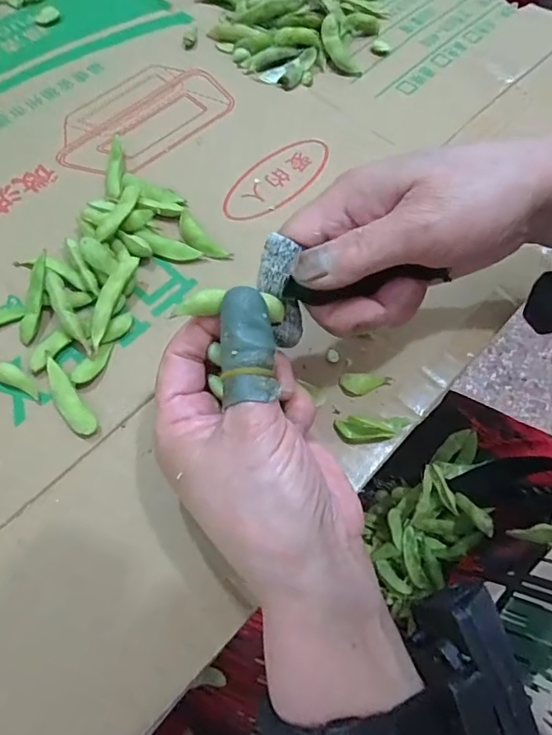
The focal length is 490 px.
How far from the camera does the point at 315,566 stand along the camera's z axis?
183mm

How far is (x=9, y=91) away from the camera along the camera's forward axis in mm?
373

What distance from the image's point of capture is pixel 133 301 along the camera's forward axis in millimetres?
302

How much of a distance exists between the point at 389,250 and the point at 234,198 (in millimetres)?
173

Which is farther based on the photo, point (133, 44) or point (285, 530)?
point (133, 44)

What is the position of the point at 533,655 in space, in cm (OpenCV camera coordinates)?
(14.4, 16.2, 28.3)

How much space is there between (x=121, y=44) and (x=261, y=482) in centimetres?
40.5

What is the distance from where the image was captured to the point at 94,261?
29.3 centimetres

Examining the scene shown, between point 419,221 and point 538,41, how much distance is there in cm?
35.5

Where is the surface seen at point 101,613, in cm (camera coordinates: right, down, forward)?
(-8.3, 11.6, 23.5)

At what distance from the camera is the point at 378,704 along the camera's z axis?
183 millimetres

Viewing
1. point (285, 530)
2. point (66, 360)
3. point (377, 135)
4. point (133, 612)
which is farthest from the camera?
point (377, 135)

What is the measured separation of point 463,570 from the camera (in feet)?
1.325

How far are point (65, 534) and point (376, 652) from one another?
6.17 inches

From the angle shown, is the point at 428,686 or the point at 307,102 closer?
the point at 428,686

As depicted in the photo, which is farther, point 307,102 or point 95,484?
point 307,102

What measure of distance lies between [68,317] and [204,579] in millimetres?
160

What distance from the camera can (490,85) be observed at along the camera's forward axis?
38.9cm

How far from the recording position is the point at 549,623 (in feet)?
0.921

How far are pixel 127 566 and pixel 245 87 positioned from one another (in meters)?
0.354

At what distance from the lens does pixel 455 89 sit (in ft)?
1.261

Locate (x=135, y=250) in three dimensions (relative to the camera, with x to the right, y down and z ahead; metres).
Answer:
(-0.089, -0.074, 0.305)

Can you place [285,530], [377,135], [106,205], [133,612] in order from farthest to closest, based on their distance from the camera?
1. [377,135]
2. [106,205]
3. [133,612]
4. [285,530]
